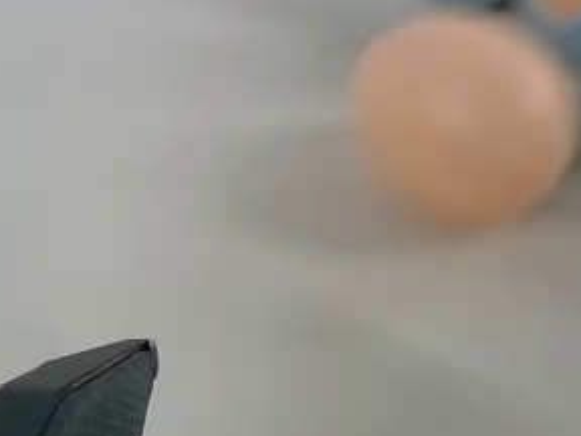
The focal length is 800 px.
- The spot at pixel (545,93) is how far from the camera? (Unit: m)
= 0.147
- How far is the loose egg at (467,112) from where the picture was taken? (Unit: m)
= 0.146
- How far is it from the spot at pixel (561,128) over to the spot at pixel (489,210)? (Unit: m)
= 0.020
